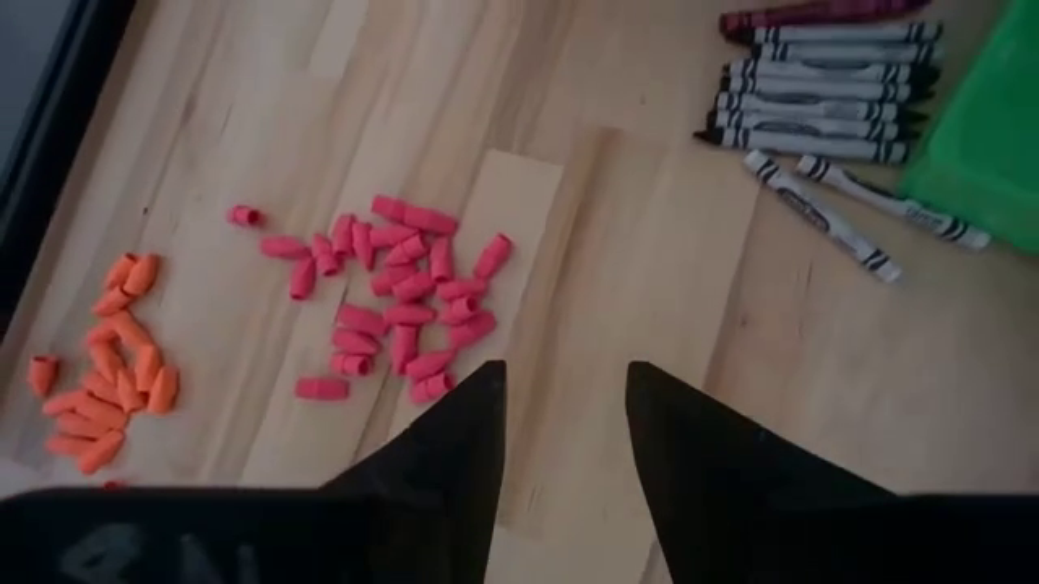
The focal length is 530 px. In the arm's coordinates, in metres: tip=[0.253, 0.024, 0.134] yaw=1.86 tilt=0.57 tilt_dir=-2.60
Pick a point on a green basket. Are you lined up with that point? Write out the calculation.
Green basket: pixel (971, 176)
Where the gripper would land: (594, 396)
Error right in the image ≈ 0.133 m
Error up in the image ≈ 0.073 m
Image right, in the arm's axes = (cos(yaw), sin(yaw)) = (cos(1.86), sin(1.86)) = (-0.285, 0.958)
Image up, in the arm's axes = (-sin(yaw), cos(yaw)) = (-0.958, -0.285)
Move = error right × image right + error up × image up = 0.133 × (-0.285, 0.958) + 0.073 × (-0.958, -0.285) = (-0.108, 0.107) m
New position = tip + move = (0.253, 0.024) + (-0.108, 0.107) = (0.145, 0.131) m
Distance to move = √((-0.108)² + 0.107²) = 0.152 m
Lined up (within 0.02 m)? 0.152 ≥ 0.02, so no
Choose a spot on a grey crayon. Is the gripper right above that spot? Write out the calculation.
Grey crayon: pixel (926, 54)
Where the gripper would land: (594, 396)
Error right in the image ≈ 0.154 m
Error up in the image ≈ 0.151 m
Image right, in the arm's axes = (cos(yaw), sin(yaw)) = (cos(1.86), sin(1.86)) = (-0.285, 0.958)
Image up, in the arm's axes = (-sin(yaw), cos(yaw)) = (-0.958, -0.285)
Move = error right × image right + error up × image up = 0.154 × (-0.285, 0.958) + 0.151 × (-0.958, -0.285) = (-0.189, 0.104) m
New position = tip + move = (0.253, 0.024) + (-0.189, 0.104) = (0.064, 0.128) m
Distance to move = √((-0.189)² + 0.104²) = 0.216 m
Lined up (within 0.02 m)? 0.216 ≥ 0.02, so no
